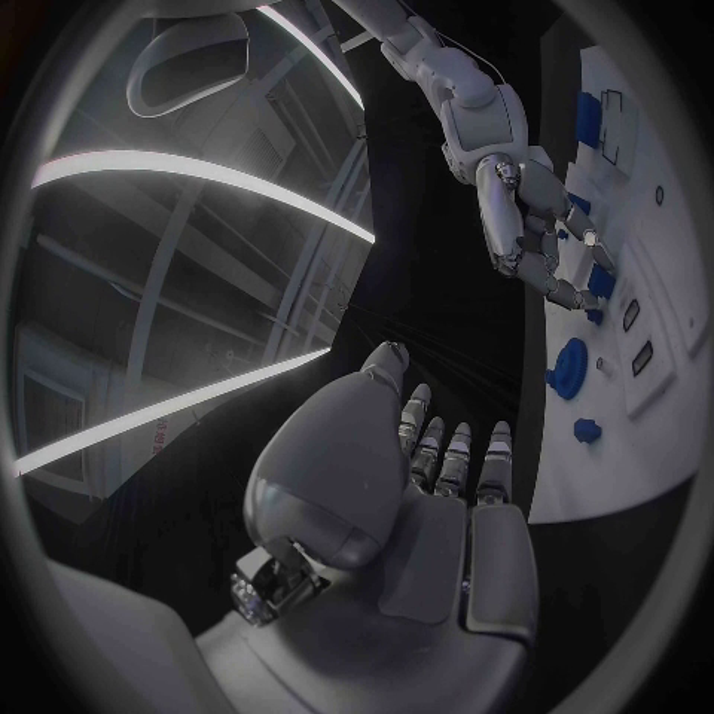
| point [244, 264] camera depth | 7 ft |
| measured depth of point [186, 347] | 6 ft |
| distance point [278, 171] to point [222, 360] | 7 ft |
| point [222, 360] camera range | 7 ft |
